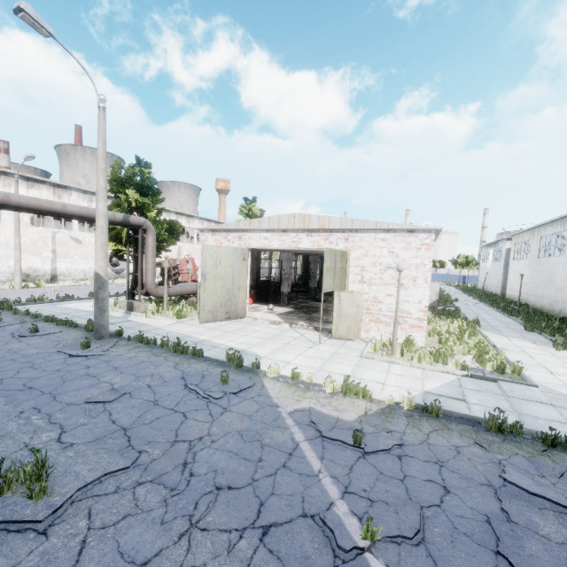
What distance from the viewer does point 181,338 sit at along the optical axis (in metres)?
11.5

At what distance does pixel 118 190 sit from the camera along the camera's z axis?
17.5 m

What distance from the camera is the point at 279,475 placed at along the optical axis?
14.5 ft

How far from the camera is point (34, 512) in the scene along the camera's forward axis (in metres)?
3.48

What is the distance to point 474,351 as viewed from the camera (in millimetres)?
11148

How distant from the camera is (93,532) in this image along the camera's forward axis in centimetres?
338

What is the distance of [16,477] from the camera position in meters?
3.95

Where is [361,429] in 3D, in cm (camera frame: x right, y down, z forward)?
(160, 297, 579)

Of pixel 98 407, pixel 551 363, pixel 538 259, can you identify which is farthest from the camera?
pixel 538 259

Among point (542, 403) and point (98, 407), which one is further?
point (542, 403)

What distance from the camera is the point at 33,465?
13.0 ft

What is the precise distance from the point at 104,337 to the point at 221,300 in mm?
5453

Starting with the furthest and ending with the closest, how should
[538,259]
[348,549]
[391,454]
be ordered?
[538,259] → [391,454] → [348,549]

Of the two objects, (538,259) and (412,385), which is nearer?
(412,385)

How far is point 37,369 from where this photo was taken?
7.83 metres

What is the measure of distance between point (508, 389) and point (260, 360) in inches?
287

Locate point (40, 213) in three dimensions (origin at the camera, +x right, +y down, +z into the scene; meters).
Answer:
(-10.57, -3.06, 12.32)

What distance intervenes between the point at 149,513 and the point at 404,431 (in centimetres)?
471

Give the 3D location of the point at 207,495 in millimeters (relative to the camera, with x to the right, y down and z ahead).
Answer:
(-1065, 2982, 3984)

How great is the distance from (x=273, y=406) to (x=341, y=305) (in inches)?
261

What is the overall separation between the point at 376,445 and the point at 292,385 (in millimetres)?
2840

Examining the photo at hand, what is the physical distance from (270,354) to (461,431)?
5936mm
